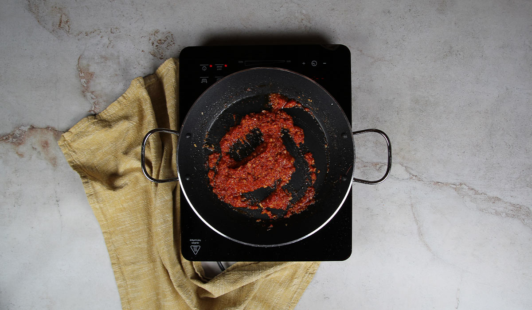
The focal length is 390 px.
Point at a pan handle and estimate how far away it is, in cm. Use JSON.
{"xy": [389, 156], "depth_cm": 59.7}
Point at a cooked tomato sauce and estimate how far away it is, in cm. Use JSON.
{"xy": [261, 161], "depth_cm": 62.2}
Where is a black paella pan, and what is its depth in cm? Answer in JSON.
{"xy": [317, 142], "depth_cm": 64.2}
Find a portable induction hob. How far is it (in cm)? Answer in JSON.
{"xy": [249, 57], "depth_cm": 63.8}
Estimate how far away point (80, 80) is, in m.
0.687
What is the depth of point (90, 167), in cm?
67.6
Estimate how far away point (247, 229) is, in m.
0.643
